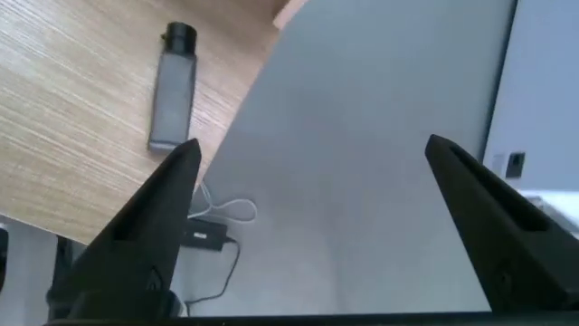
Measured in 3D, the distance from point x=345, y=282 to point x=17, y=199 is 1337 millimeters.
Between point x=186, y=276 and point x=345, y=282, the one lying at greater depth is point x=345, y=282.
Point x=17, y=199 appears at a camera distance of 276 millimeters.
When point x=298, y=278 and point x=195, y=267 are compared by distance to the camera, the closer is point x=195, y=267.
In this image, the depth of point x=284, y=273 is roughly 1269 millimeters.
